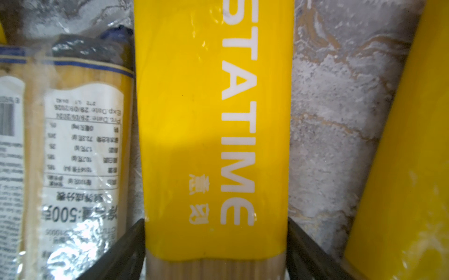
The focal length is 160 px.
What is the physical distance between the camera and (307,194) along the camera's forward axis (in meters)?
0.10

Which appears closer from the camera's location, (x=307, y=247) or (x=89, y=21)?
(x=307, y=247)

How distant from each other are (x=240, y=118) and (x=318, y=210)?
2.97 inches

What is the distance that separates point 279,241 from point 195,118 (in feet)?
0.22

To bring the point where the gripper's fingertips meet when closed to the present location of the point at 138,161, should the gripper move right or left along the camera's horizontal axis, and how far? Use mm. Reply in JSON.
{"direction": "left", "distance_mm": 49}

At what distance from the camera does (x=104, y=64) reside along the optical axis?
84mm

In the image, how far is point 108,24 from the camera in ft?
0.34

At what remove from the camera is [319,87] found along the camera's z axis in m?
0.09

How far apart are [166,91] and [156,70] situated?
10mm

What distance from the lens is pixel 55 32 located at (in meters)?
0.11

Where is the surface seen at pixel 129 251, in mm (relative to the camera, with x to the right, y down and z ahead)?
(-38, 48, 70)

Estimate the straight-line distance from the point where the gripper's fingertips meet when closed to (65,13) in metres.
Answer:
0.16

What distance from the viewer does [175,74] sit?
0.230 feet

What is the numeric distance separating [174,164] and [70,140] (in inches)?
2.39

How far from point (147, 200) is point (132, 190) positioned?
0.04 meters

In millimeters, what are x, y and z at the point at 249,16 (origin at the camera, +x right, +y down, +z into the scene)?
(16, -49, 69)

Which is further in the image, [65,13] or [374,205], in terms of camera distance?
[65,13]

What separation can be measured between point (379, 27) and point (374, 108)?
0.04 metres

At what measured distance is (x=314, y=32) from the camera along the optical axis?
91 mm

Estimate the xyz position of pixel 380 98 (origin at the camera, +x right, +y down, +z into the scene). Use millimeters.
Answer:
(94, -21, 89)

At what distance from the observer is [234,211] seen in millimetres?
70

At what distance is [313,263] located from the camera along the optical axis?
0.07m

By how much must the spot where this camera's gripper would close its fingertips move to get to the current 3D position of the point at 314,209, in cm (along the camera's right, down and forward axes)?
(6.2, -1.0, 0.0)
